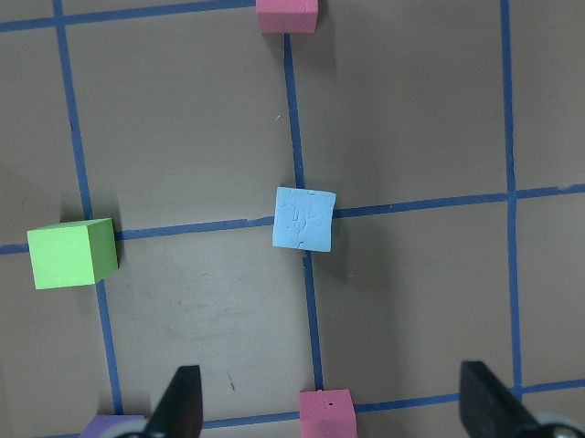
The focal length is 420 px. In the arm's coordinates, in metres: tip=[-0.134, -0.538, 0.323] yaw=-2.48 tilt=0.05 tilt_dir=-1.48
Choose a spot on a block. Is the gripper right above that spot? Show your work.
Block: at (71, 253)
Where the gripper would land: (299, 251)
Gap right in the image ≈ -0.227 m
Gap up in the image ≈ 0.012 m
Image right, in the arm's axes = (cos(yaw), sin(yaw)) = (cos(-2.48), sin(-2.48)) = (-0.789, -0.614)
Image up, in the arm's axes = (-sin(yaw), cos(yaw)) = (0.614, -0.789)
Move = gap right × image right + gap up × image up = -0.227 × (-0.789, -0.614) + 0.012 × (0.614, -0.789) = (0.186, 0.130) m
New position = tip + move = (-0.134, -0.538) + (0.186, 0.130) = (0.052, -0.408) m
Length of the move = √(0.186² + 0.130²) = 0.227 m
Lined up (within 0.02 m)? 0.227 ≥ 0.02, so no
